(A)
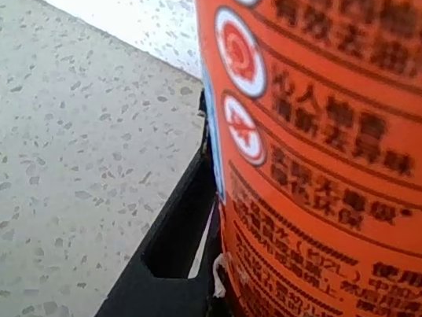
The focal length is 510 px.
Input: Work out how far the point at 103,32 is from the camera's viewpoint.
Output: 11.0 inches.
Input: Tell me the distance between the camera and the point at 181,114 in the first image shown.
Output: 9.3 inches.
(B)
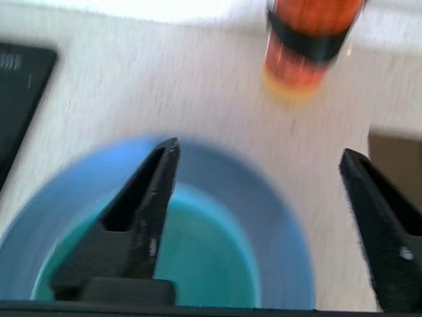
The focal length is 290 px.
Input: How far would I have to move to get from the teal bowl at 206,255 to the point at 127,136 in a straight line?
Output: 4.7 inches.
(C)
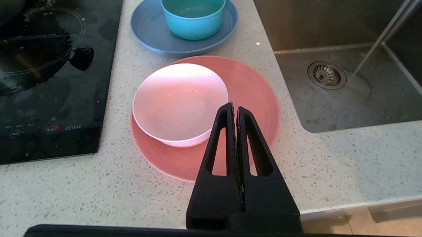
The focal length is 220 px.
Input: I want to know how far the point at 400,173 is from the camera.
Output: 11.2 inches.
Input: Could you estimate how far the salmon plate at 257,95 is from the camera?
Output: 12.7 inches.
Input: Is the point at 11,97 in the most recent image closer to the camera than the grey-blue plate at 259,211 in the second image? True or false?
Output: False.
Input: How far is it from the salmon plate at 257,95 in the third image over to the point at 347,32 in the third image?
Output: 22.6 inches.
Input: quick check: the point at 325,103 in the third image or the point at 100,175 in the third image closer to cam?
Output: The point at 100,175 in the third image.
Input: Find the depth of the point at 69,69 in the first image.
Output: 10.4 inches.
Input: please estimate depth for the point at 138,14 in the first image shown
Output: 9.8 inches.
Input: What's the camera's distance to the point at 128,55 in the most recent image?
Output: 15.6 inches.
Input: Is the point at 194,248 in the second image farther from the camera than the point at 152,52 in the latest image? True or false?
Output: False.
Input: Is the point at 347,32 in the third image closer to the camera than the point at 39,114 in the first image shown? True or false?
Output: False.
